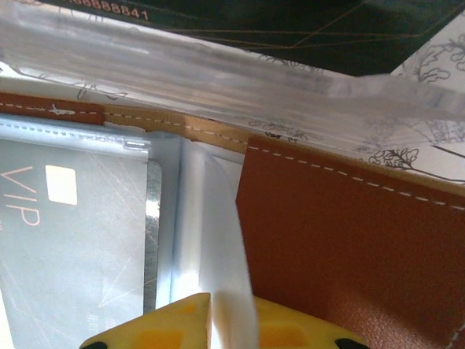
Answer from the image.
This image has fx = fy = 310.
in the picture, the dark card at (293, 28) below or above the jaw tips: above
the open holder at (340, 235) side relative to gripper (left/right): right
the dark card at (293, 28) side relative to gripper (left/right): right
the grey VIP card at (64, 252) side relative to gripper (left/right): left
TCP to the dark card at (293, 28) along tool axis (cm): 1.6
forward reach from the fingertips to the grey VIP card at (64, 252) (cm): 1.1
